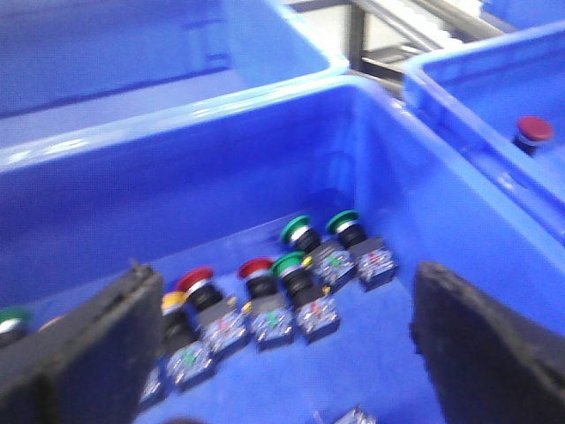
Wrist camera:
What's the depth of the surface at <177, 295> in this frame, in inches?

15.1 in.

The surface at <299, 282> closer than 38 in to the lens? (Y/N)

Y.

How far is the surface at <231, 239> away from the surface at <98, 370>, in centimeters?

38.7 cm.

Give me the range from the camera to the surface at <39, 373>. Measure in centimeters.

6.2 cm.

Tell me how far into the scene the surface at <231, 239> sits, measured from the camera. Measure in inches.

18.2 in.

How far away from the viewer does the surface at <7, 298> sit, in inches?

15.0 in.

